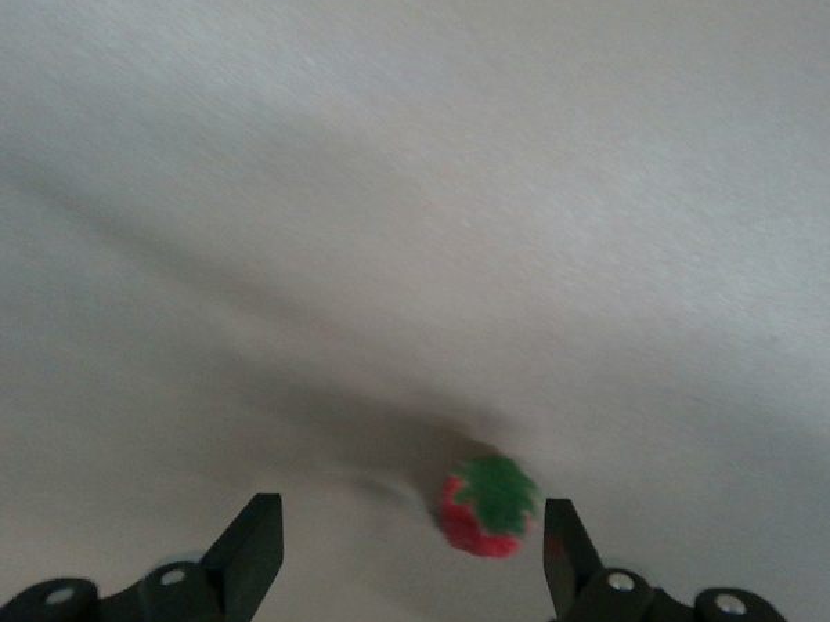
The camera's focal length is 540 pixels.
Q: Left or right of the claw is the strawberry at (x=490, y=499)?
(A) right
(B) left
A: A
